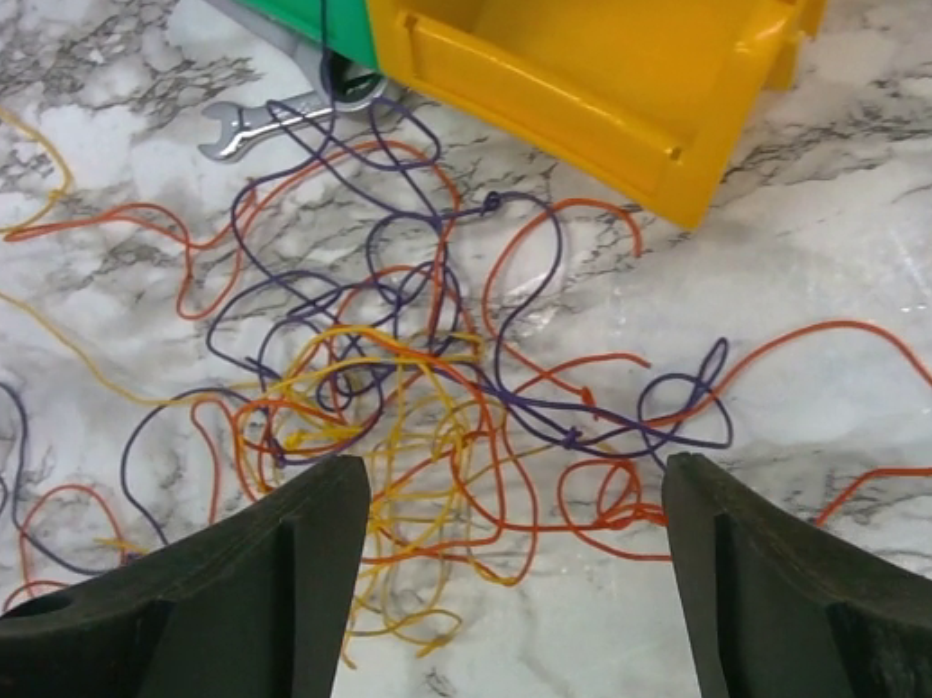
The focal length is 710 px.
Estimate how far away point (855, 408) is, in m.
0.233
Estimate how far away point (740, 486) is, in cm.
11.8
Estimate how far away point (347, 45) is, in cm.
23.6
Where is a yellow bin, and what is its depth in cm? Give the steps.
Pixel: (624, 55)
Edge pixels: (404, 82), (788, 82)
Size in pixels = 788 - 404 = 384 px
True size ~ 12.4 cm
Depth = focal length * true size / size in pixels = 710 * 12.4 / 384 = 22.9 cm
